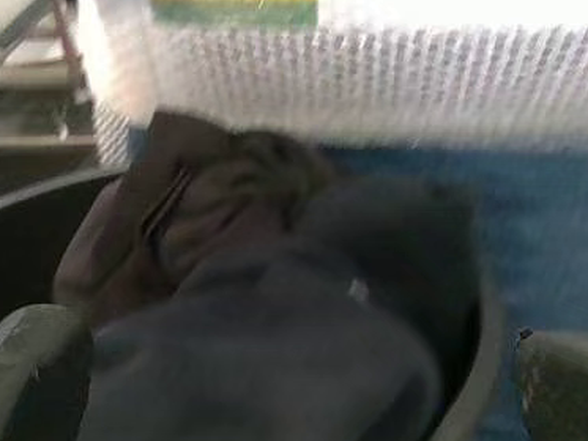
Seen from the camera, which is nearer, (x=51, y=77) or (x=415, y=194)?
(x=415, y=194)

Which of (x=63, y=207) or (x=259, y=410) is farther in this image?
(x=63, y=207)

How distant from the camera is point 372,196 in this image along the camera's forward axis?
262 mm

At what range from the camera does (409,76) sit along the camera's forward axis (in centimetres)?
31.5

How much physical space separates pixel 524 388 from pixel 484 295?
17.2 centimetres

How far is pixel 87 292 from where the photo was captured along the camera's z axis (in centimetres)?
30.6

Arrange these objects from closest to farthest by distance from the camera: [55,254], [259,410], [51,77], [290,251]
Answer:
[259,410], [290,251], [55,254], [51,77]

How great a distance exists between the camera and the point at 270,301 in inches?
7.77

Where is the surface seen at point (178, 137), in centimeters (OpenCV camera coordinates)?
(-5.4, -3.8, 29.8)

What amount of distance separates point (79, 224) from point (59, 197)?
0.020 m

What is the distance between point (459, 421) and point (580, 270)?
200 millimetres

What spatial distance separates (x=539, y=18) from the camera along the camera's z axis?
289 mm

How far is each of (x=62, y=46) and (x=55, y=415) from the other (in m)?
0.565

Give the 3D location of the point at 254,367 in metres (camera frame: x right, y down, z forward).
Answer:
(-0.011, 0.039, 0.167)

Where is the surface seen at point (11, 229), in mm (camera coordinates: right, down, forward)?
(-150, 5, 330)

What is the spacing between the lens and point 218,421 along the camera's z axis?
0.499 ft

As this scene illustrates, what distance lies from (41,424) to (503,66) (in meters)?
0.280

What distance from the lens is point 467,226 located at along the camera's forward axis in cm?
27.9

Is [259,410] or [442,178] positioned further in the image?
[442,178]

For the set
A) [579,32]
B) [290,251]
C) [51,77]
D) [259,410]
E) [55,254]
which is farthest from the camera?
[51,77]

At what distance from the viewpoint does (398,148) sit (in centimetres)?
34.3

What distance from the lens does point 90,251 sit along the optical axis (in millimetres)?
308

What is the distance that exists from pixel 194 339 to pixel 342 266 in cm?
8.2
